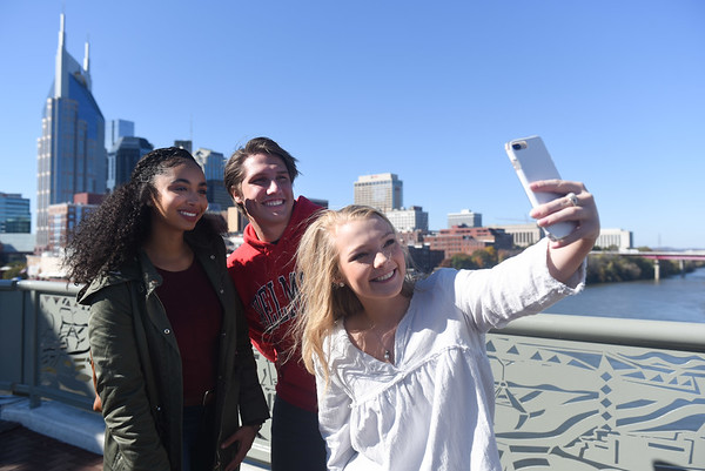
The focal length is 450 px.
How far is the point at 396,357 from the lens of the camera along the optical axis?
1203 mm

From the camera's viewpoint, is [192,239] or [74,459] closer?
[192,239]

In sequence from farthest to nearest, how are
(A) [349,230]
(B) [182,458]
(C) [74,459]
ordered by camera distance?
(C) [74,459], (B) [182,458], (A) [349,230]

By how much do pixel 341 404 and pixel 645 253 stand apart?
5059cm

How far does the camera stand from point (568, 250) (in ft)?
3.07

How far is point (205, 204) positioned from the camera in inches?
68.0

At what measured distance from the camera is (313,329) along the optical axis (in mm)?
1370

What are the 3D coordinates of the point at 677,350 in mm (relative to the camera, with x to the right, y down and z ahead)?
(1178, 418, 1648)

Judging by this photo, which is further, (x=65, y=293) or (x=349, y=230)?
(x=65, y=293)

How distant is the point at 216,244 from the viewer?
1819 mm

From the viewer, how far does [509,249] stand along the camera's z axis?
160 feet

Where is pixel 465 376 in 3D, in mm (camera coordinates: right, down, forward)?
(279, 347, 1119)

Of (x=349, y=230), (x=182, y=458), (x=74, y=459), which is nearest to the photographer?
(x=349, y=230)

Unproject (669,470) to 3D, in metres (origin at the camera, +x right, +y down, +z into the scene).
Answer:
(1.17, 0.87, 1.69)

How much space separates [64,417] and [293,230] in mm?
2652

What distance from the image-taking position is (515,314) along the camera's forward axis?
1037 millimetres

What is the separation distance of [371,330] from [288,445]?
683 mm

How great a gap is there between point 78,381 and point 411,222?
6369 centimetres

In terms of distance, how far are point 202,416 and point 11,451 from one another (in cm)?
233

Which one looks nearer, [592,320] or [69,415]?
[592,320]

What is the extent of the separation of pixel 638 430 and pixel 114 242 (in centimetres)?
207

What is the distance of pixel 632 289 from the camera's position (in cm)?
3725

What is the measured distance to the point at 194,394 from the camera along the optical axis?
1.66m
